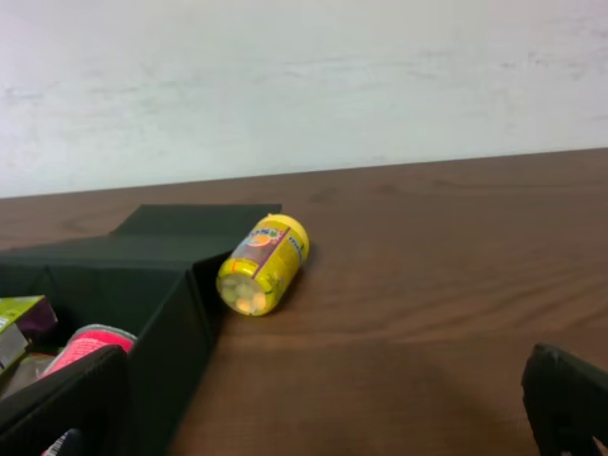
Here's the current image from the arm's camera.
Compute the depth of the surface at (x=288, y=109) in camera coordinates.
A: 57.2 cm
B: 109.5 cm
Answer:
A: 57.2 cm
Distance of the surface at (x=488, y=60) from camera < 100 cm?
A: Yes
B: No
Answer:
A: Yes
What is the depth value of the surface at (x=158, y=430)?
A: 13.2 cm
B: 47.9 cm
C: 25.2 cm
Answer:
C: 25.2 cm
Is it the case that the surface at (x=462, y=118) is closer to the camera than the surface at (x=261, y=412)?
A: No
B: Yes
Answer:
A: No
